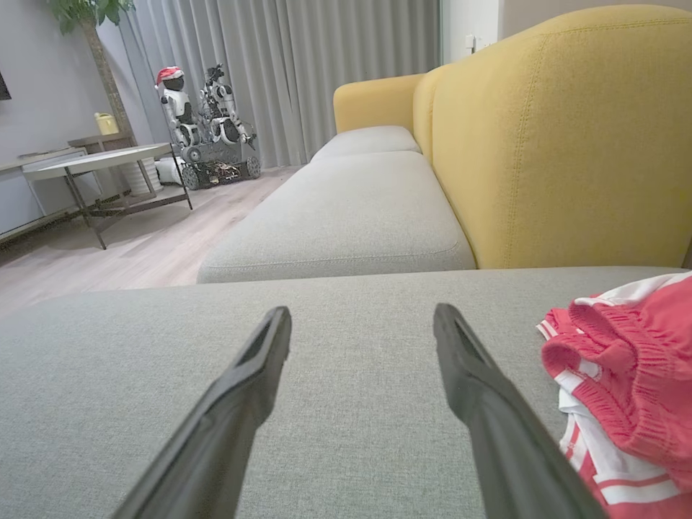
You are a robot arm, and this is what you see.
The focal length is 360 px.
**Question:** Roughly how far is the spot at <176, 124> from the spot at <431, 429> in the actual scene? Roughly is fine. Use a full sentence.
**Answer:** The segment joining the spot at <176, 124> and the spot at <431, 429> has a length of 3.9 metres.

**Question:** Is the garment near <680, 382> in front of the spot at <176, 124>, as seen from the camera?
**Answer:** yes

**Question:** Give me the range from the camera to the spot at <349, 80>. Roughly is fine. Use a full sentence.
**Answer:** The spot at <349, 80> lies at roughly 3.5 metres from the camera.

**Question:** Is the spot at <32, 246> less than 5 metres out from the lens?
**Answer:** yes

**Question:** What's the distance to the spot at <586, 47> from the camera position? Roughly is fine. Use a full sentence.
**Answer:** The distance from the camera to the spot at <586, 47> comes out to 0.4 metres.

**Question:** From the camera's point of view, is the spot at <431, 429> or the spot at <161, 83> farther away? Use a full sentence.
**Answer:** Of the two, the spot at <161, 83> and the spot at <431, 429>, the farther is the spot at <161, 83>.

**Question:** The spot at <94, 247> is how far from the camera? Roughly is fine. Use a full sentence.
**Answer:** The distance between the lens and the spot at <94, 247> is 2.1 metres.

